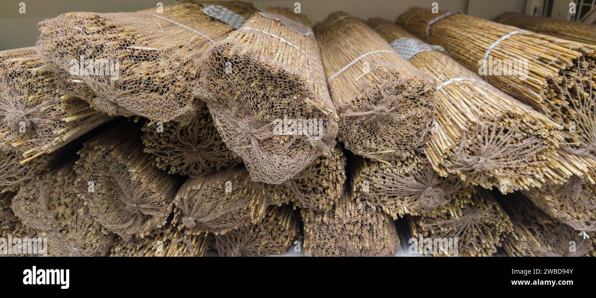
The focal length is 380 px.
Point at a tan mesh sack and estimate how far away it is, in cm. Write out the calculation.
Location: (270, 95)
Edges: (256, 13), (285, 180)
Span in pixels = sqrt((285 - 256)^2 + (180 - 13)^2) = 169 px
Actual span ≈ 27.8 cm
Distance = focal length * actual span / span in pixels = 380 * 27.8 / 169 = 62.5 cm
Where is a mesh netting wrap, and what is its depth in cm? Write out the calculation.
Location: (484, 125)
Edges: (367, 22), (560, 183)
Span in pixels = sqrt((560 - 367)^2 + (183 - 22)^2) = 251 px
Actual span ≈ 45.4 cm
Distance = focal length * actual span / span in pixels = 380 * 45.4 / 251 = 68.7 cm
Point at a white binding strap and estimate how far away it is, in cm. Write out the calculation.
Location: (182, 26)
Edges: (148, 13), (214, 41)
Span in pixels = sqrt((214 - 148)^2 + (41 - 13)^2) = 72 px
Actual span ≈ 16.1 cm
Distance = focal length * actual span / span in pixels = 380 * 16.1 / 72 = 85.0 cm
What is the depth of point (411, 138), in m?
0.728
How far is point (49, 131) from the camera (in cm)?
67.2
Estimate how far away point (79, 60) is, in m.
0.604
